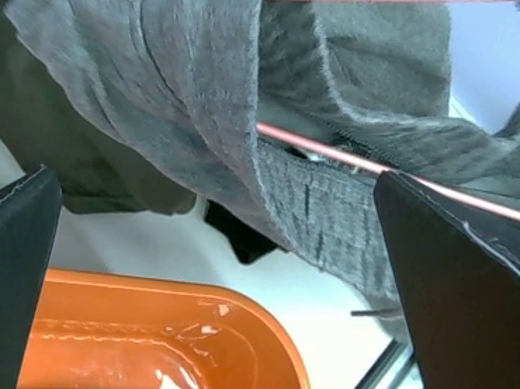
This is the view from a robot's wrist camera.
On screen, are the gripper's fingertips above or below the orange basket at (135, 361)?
The gripper's fingertips appear above the orange basket at (135, 361) in the 2D image.
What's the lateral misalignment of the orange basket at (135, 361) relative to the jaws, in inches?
3.0 in left, approximately.
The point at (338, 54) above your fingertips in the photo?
Yes.
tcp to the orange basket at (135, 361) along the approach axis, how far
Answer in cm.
Around 5.8 cm forward.
